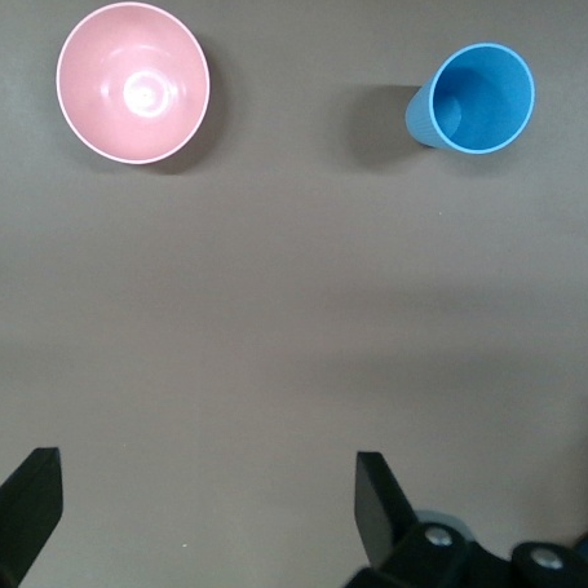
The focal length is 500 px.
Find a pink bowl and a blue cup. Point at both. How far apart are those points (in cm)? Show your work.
Pink bowl: at (132, 70), depth ~ 47.3 cm
Blue cup: at (473, 109), depth ~ 46.6 cm
Gap across the image ~ 32.4 cm
Depth gap = 47.3 - 46.6 = 0.7 cm
Distance = sqrt(gap across the image**2 + depth gap**2) = sqrt(32.4**2 + 0.7**2) = 32.4 cm
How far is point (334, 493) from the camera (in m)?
0.569
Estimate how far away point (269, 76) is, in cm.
48.7
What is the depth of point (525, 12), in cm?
47.4
